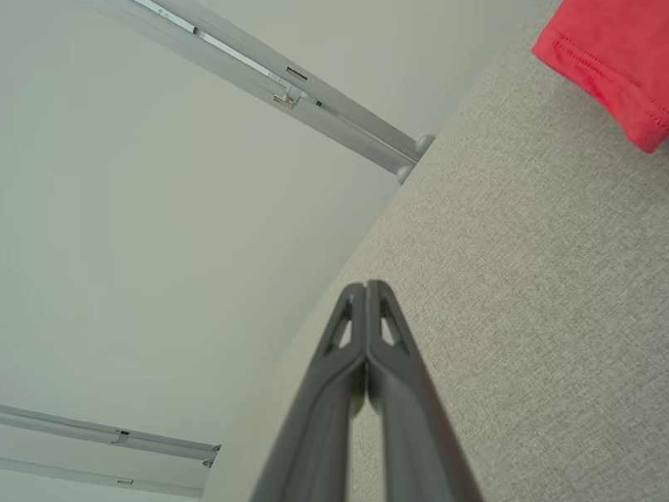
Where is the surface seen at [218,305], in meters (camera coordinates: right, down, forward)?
(-0.228, 0.108, 0.808)

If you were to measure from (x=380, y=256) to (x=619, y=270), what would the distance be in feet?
0.80

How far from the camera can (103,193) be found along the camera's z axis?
66.0 cm

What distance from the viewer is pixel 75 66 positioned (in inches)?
22.06

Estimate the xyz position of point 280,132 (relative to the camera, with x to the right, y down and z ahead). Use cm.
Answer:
(-8.4, -18.5, 64.7)

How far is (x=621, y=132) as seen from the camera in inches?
8.82

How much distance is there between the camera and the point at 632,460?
16.1cm

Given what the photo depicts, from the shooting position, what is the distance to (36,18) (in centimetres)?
52.4

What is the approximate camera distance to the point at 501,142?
0.32 m

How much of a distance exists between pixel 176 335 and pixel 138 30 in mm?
552

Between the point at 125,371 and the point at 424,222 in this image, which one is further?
the point at 125,371

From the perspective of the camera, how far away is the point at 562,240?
0.23 metres

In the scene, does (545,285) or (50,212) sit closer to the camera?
(545,285)

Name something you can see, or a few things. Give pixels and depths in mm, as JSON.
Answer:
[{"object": "garment", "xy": [658, 38], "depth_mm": 176}]

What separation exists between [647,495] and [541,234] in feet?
0.47

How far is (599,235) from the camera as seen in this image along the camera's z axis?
0.21 metres

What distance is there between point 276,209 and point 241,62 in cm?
23.8
